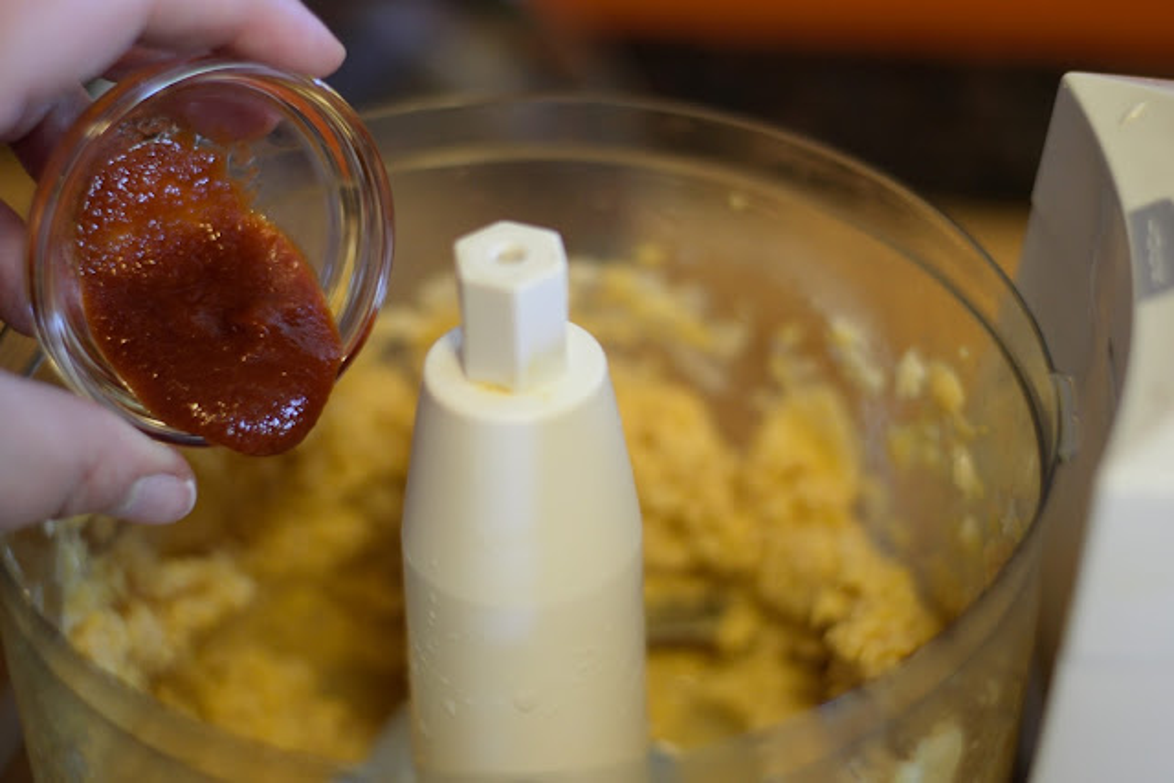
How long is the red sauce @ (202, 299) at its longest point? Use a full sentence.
Based on the photo, the length of the red sauce @ (202, 299) is estimated at 5.5 centimetres.
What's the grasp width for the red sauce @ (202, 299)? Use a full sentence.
To grasp the red sauce @ (202, 299), the gripper must open about 3.5 centimetres.
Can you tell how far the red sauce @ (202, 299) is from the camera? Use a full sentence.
Seen from the camera, the red sauce @ (202, 299) lies at a depth of 32.5 centimetres.
